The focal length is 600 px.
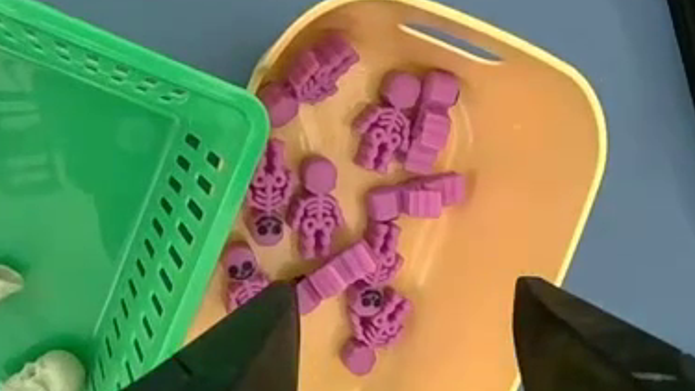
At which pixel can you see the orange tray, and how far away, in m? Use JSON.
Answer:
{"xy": [536, 254], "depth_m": 0.190}

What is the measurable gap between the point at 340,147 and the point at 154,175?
0.061 m

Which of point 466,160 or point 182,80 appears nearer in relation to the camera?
point 182,80

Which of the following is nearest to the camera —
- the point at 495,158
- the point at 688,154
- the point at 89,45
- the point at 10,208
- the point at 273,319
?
the point at 273,319

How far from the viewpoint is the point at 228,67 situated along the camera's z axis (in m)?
0.192

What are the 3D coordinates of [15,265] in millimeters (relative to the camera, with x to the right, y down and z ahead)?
(-101, 21, 182)

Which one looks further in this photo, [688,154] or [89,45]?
[688,154]

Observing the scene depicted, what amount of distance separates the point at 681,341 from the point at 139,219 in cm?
25.6

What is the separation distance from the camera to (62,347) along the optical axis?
19.2 cm

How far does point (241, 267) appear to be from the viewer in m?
0.196

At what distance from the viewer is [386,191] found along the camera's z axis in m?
0.210

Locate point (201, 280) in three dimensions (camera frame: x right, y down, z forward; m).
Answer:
(-0.036, 0.021, 0.147)

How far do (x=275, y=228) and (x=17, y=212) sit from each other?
0.252ft

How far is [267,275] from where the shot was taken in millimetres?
208

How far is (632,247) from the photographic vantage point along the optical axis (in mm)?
267

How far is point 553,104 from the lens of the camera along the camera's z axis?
18.0 centimetres

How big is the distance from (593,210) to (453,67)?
10.3 centimetres

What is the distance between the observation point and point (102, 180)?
0.608 feet
